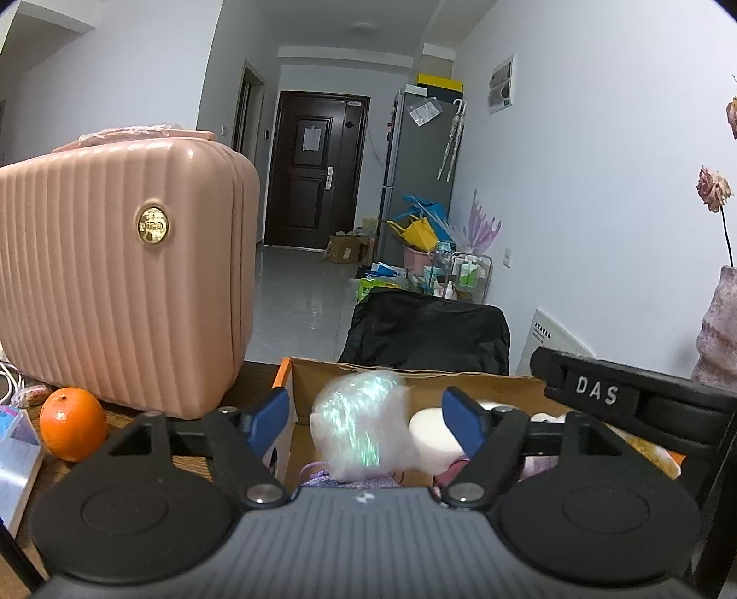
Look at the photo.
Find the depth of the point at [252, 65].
The camera is 264.8 centimetres from the point at [252, 65].
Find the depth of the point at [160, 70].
The camera is 174.1 centimetres from the point at [160, 70].
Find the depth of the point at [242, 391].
The camera is 32.8 centimetres from the point at [242, 391].
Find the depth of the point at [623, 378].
The camera is 9.0 centimetres from the point at [623, 378].
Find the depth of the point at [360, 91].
The camera is 377.6 centimetres from the point at [360, 91].
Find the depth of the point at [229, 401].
The camera is 31.1 centimetres from the point at [229, 401].
